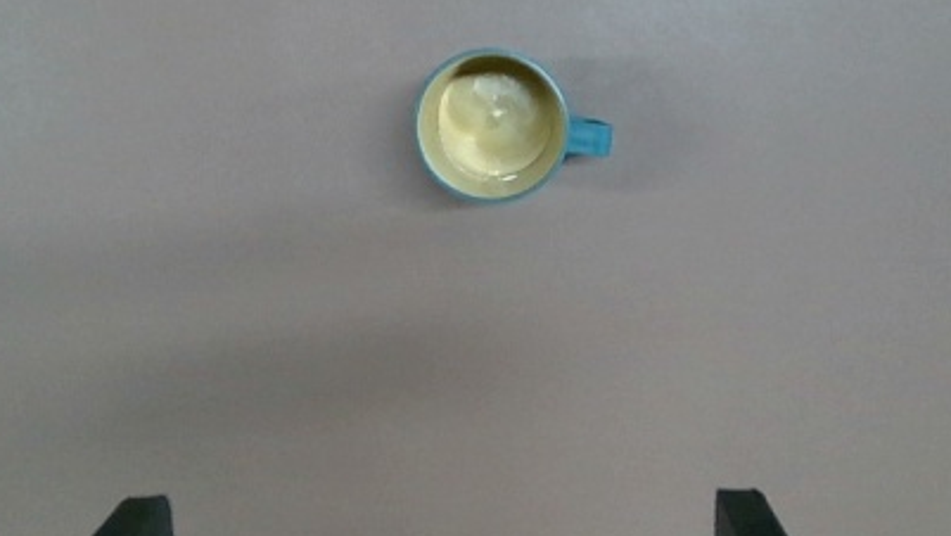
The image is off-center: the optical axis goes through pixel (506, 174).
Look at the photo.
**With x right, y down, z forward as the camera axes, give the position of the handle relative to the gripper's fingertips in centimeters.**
(5.9, -8.4, 38.8)

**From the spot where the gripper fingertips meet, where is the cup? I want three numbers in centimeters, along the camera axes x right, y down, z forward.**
(0.5, -8.8, 40.6)

